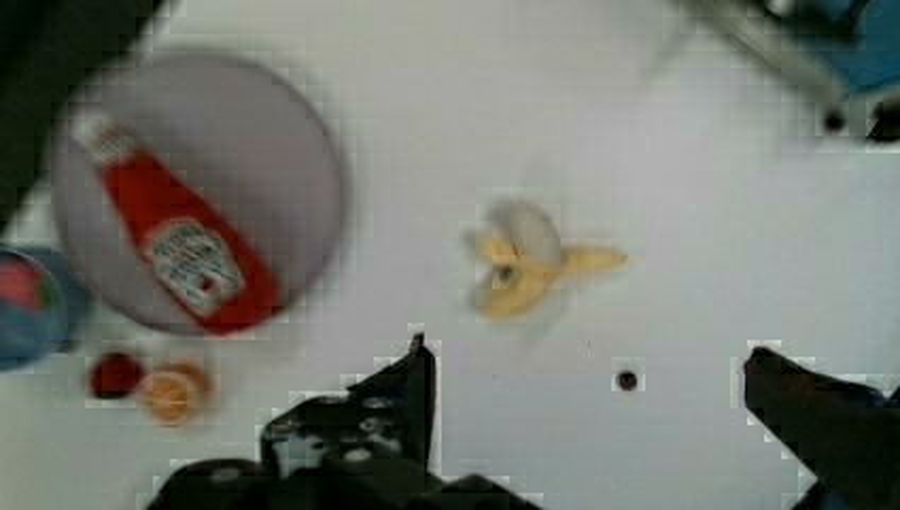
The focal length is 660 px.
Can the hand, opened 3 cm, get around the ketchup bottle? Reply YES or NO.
NO.
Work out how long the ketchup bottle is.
Around 21.2 cm.
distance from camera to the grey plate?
Around 54.9 cm.
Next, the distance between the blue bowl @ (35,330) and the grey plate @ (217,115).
Around 22.4 cm.
